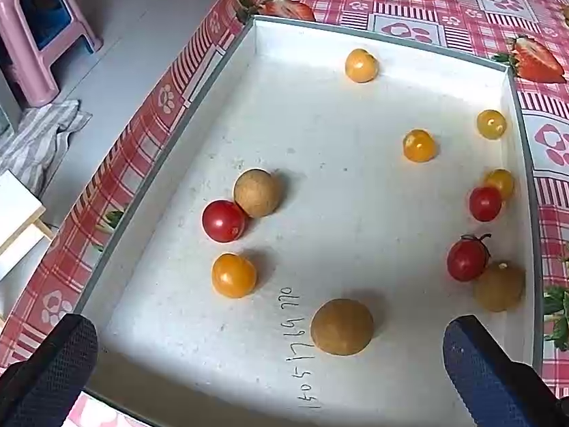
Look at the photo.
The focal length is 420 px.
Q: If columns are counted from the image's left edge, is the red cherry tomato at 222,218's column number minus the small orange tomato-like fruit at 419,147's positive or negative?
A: negative
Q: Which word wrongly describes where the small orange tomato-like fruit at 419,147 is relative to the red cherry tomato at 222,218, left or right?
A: left
